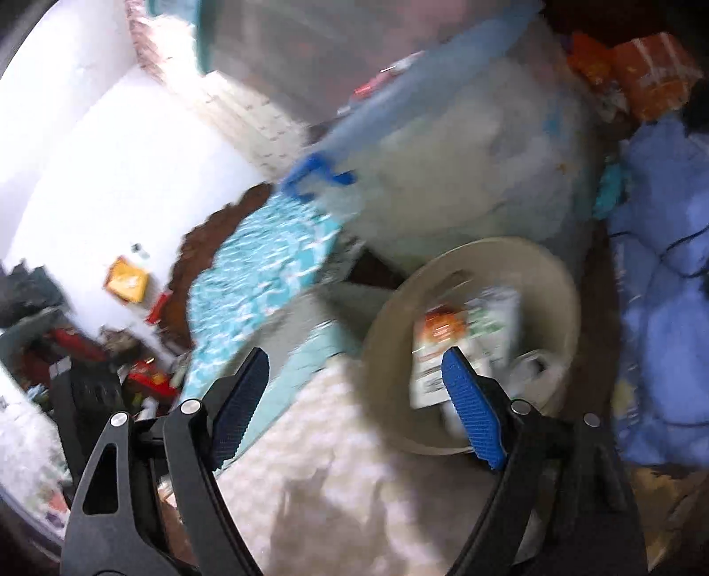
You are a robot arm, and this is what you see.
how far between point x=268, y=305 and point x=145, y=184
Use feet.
Around 7.4 ft.
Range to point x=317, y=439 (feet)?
Around 0.7 ft.
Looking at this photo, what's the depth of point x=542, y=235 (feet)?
Around 0.8 ft.
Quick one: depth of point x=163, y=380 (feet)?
Around 6.1 ft.
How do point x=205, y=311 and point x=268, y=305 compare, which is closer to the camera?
Point x=268, y=305.
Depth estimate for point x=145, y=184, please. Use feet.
Around 6.0 ft.
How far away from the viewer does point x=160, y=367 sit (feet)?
Around 6.5 ft.
